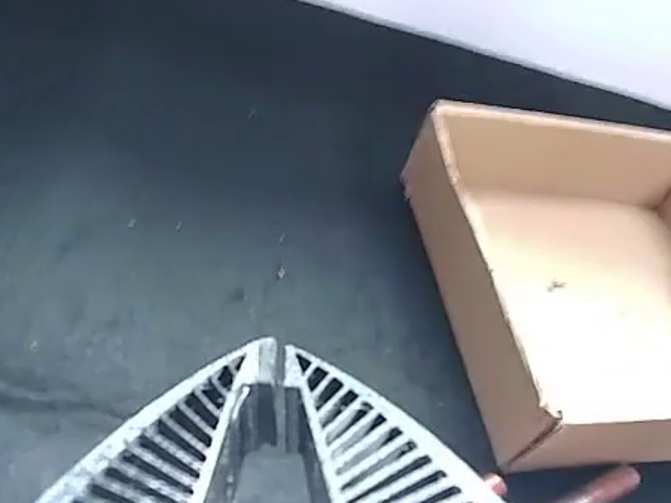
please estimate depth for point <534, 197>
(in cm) 33.7 centimetres.
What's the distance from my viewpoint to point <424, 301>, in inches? 10.7 inches.
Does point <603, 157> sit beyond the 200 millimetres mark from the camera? Yes.
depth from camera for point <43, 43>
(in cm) 30.1 centimetres.
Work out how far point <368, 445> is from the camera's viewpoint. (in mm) 101 millimetres.
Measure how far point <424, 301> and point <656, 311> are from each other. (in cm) 11.3 centimetres.
